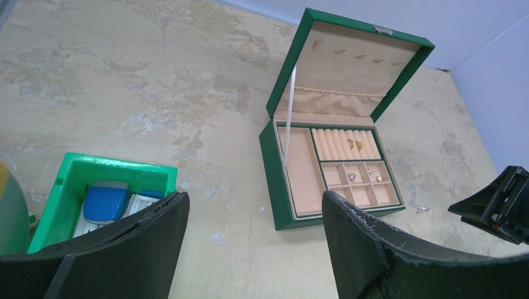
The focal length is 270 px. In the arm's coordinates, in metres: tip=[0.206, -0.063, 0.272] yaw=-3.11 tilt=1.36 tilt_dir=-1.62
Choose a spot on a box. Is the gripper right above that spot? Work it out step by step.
Box: pixel (353, 60)
Going straight down, the gripper lands at: (193, 258)
Offset right in the image ≈ 0.185 m
Offset up in the image ≈ 0.275 m
Image right, in the arm's axes = (cos(yaw), sin(yaw)) = (cos(-3.11), sin(-3.11)) = (-1.000, -0.032)
Image up, in the arm's axes = (-sin(yaw), cos(yaw)) = (0.032, -1.000)
Move = offset right × image right + offset up × image up = 0.185 × (-1.000, -0.032) + 0.275 × (0.032, -1.000) = (-0.176, -0.281) m
Target = tip + move = (0.206, -0.063) + (-0.176, -0.281) = (0.030, -0.344) m
Distance to move = √((-0.176)² + (-0.281)²) = 0.332 m
Lined up (within 0.02 m)? 0.332 ≥ 0.02, so no
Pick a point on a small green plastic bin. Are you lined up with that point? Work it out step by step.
Small green plastic bin: pixel (85, 168)
Going straight down, the gripper lands at: (193, 258)
Offset right in the image ≈ -0.141 m
Offset up in the image ≈ 0.082 m
Image right, in the arm's axes = (cos(yaw), sin(yaw)) = (cos(-3.11), sin(-3.11)) = (-1.000, -0.032)
Image up, in the arm's axes = (-sin(yaw), cos(yaw)) = (0.032, -1.000)
Move = offset right × image right + offset up × image up = -0.141 × (-1.000, -0.032) + 0.082 × (0.032, -1.000) = (0.144, -0.077) m
Target = tip + move = (0.206, -0.063) + (0.144, -0.077) = (0.350, -0.140) m
Distance to move = √(0.144² + (-0.077)²) = 0.163 m
Lined up (within 0.02 m)? 0.163 ≥ 0.02, so no
